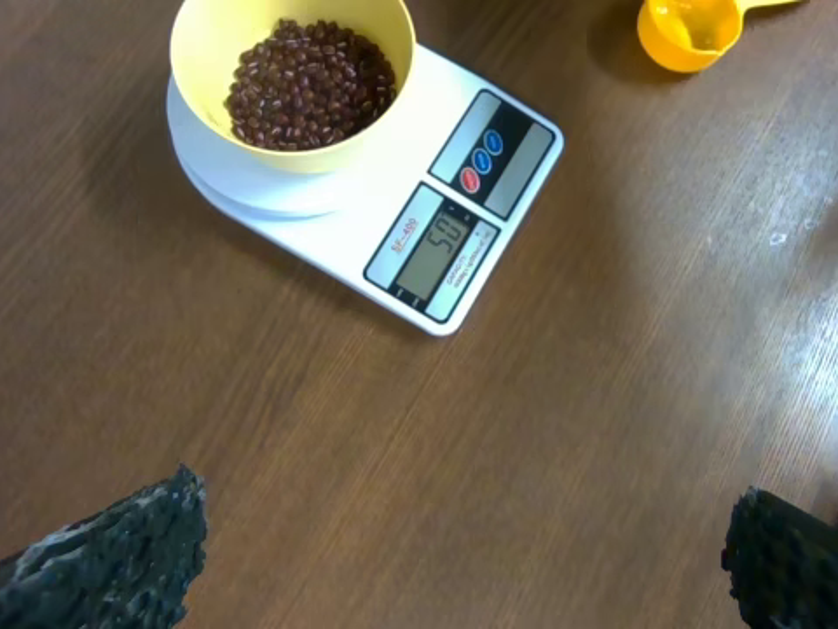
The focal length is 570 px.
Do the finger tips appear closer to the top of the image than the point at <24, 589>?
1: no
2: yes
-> 2
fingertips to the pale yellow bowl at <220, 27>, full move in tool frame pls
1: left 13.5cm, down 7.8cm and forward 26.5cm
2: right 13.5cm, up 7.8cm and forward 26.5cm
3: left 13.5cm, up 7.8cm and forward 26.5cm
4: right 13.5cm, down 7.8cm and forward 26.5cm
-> 3
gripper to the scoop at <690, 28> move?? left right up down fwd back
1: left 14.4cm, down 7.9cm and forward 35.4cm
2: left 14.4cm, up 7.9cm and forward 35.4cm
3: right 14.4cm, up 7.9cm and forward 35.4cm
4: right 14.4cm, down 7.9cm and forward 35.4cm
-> 3
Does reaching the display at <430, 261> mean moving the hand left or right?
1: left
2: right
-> 1
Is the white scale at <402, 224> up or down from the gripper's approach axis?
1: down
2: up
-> 1
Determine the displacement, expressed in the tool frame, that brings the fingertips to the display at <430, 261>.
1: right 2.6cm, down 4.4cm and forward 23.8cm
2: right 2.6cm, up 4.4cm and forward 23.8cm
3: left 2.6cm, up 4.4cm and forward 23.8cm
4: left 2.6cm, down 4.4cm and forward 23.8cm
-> 4
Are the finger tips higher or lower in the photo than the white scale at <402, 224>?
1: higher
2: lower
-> 2
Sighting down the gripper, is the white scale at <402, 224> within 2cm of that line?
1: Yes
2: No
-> 2
